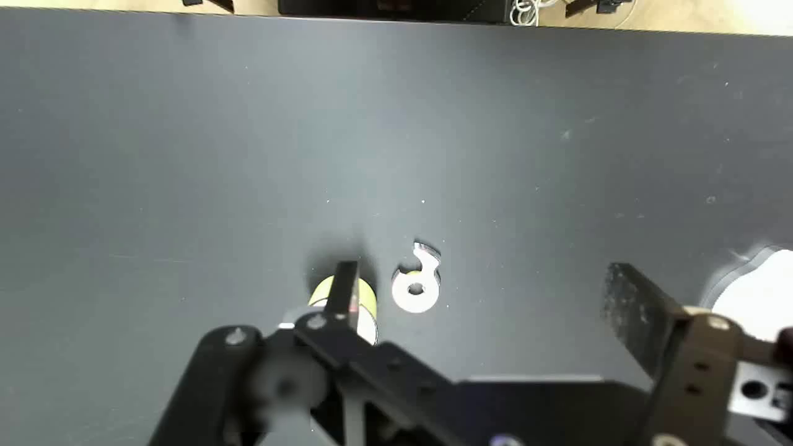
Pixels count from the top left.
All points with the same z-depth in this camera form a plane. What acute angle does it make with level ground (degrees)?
16 degrees
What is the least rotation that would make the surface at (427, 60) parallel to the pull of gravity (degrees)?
90 degrees
